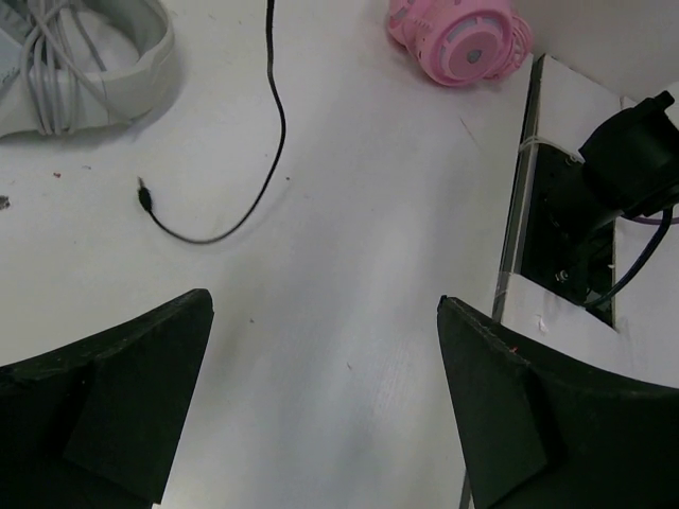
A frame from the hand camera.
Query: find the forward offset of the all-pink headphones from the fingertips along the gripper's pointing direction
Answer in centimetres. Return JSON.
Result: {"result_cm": 36.5}
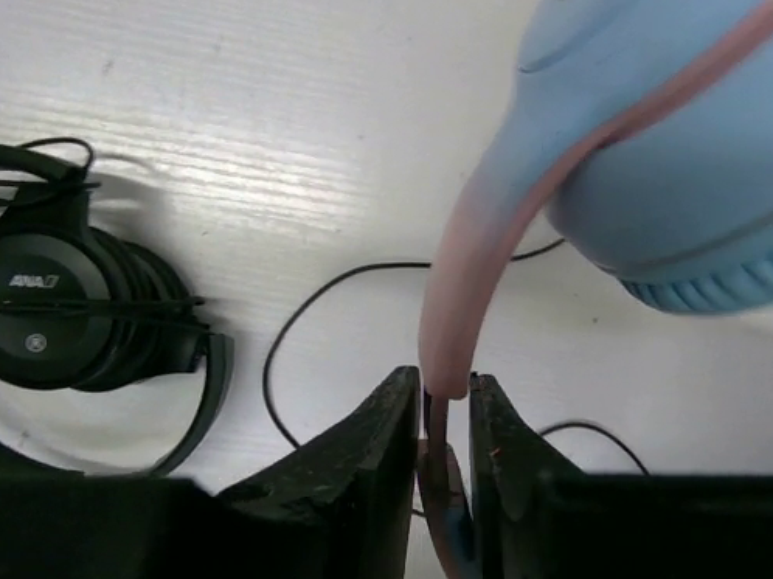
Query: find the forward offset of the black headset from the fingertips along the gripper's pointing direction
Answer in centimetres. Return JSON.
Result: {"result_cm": 6.7}
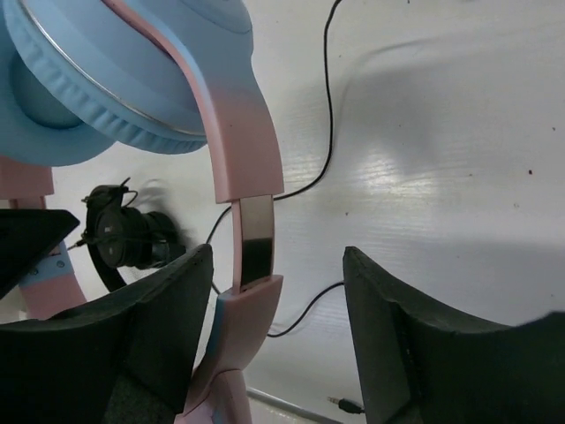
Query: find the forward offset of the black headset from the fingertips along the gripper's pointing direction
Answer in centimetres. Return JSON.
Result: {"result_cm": 12.9}
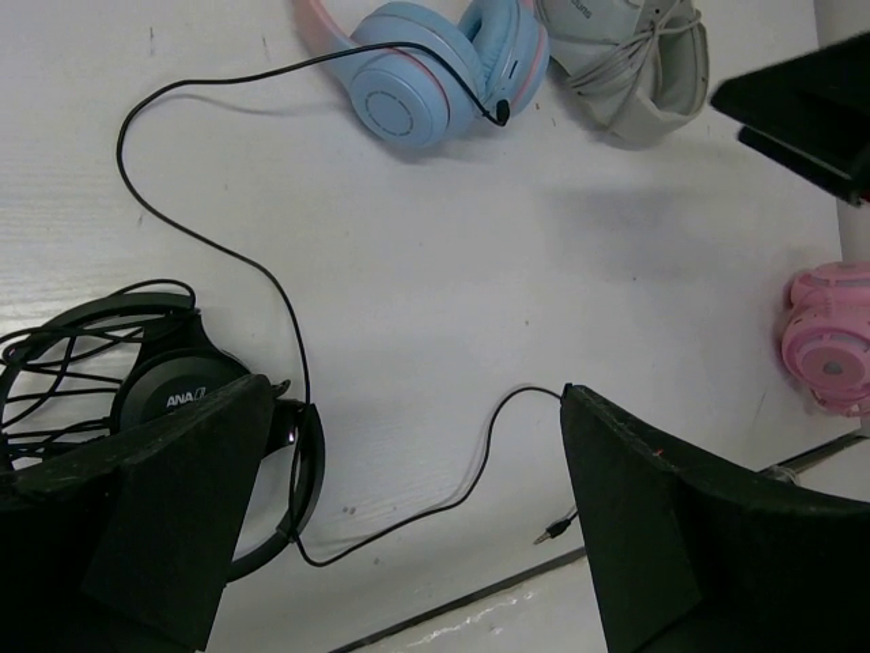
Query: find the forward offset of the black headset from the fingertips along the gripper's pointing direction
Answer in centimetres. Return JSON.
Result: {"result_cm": 5.8}
